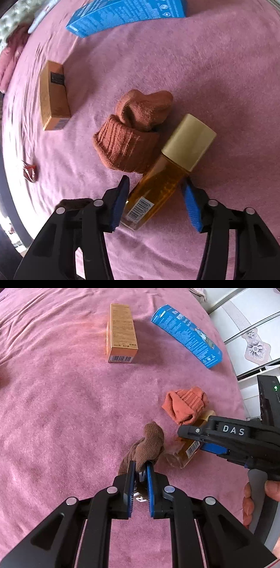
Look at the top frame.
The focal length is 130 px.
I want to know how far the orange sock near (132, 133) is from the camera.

Roughly 9.2 centimeters.

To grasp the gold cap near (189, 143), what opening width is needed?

Roughly 2.8 centimeters.

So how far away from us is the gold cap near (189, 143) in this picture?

Roughly 9.1 centimeters.

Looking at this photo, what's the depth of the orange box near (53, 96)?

Roughly 13.8 centimeters.

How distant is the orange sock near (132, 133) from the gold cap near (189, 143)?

Roughly 4.1 centimeters.

